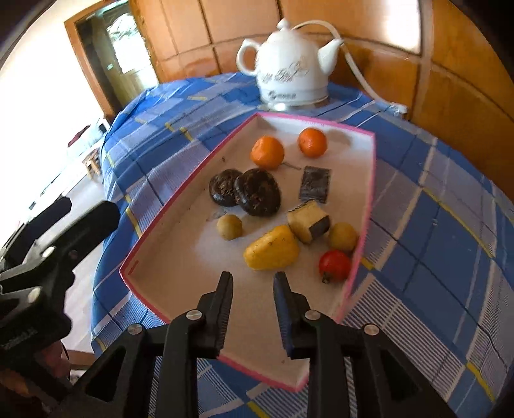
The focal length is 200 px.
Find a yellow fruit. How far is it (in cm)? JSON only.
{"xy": [275, 250], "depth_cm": 15.3}
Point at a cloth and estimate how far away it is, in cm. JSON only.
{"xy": [418, 254], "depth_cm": 15.1}
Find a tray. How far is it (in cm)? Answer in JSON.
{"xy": [177, 261], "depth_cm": 18.8}
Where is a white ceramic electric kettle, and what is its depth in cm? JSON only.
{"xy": [291, 71], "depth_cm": 27.1}
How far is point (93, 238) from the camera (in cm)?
7.5
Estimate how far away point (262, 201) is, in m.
0.182
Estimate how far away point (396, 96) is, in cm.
28.6
